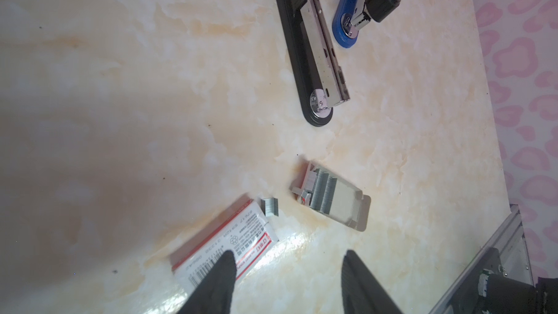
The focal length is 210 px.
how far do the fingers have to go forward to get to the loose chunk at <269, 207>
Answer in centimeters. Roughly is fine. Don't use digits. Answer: eight centimetres
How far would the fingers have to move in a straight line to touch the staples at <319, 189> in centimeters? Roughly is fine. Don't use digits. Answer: twelve centimetres
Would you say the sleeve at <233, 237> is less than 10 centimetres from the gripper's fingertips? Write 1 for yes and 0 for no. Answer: 1
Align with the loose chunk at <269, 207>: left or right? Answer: left
